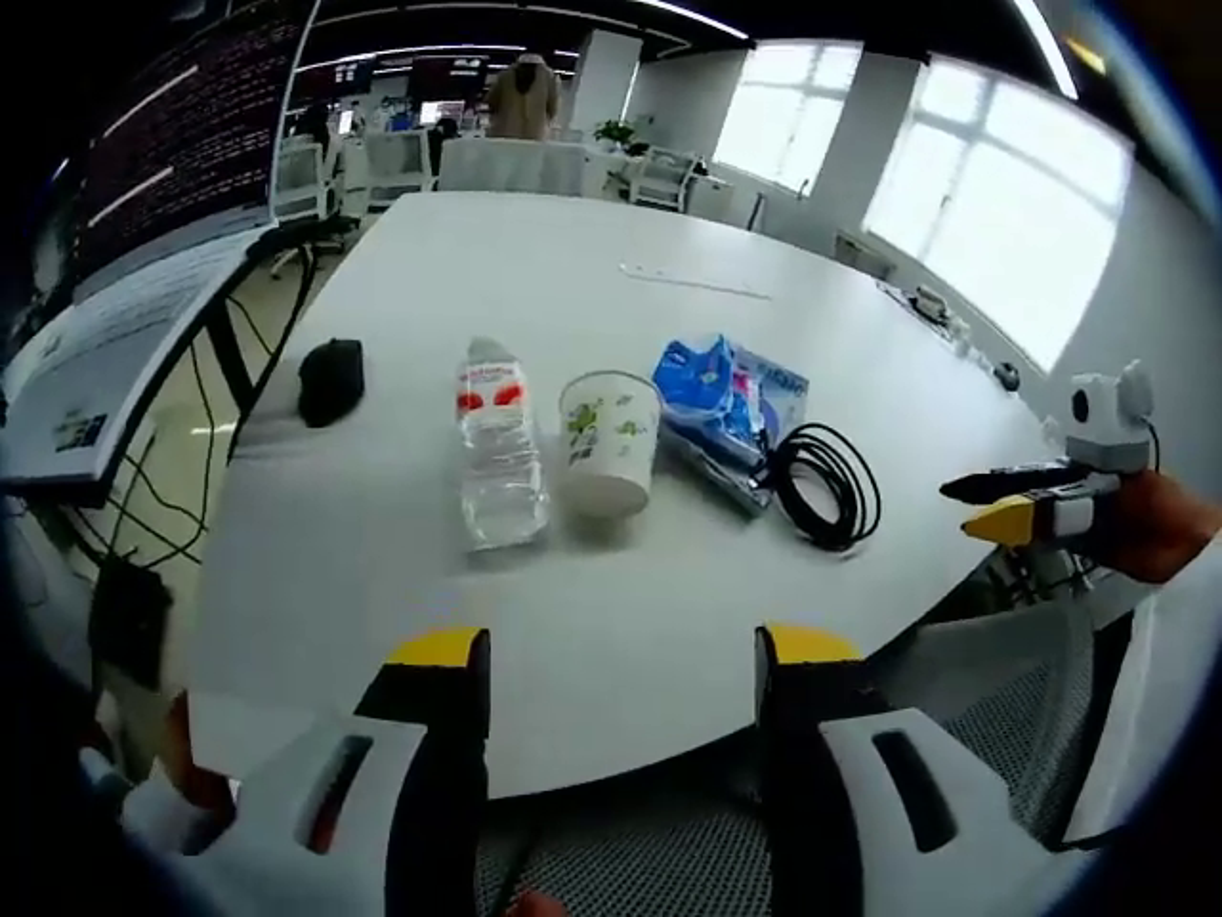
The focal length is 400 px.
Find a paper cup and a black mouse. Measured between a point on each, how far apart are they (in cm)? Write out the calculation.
Paper cup: at (608, 405), depth ~ 24.6 cm
Black mouse: at (333, 367), depth ~ 26.1 cm
Offset across the image ~ 22.9 cm
Depth offset = 26.1 - 24.6 = 1.5 cm
Total distance = sqrt(offset across the image**2 + depth offset**2) = sqrt(22.9**2 + 1.5**2) = 22.9 cm
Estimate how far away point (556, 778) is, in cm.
14.7
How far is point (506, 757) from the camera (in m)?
0.149
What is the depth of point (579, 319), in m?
0.438
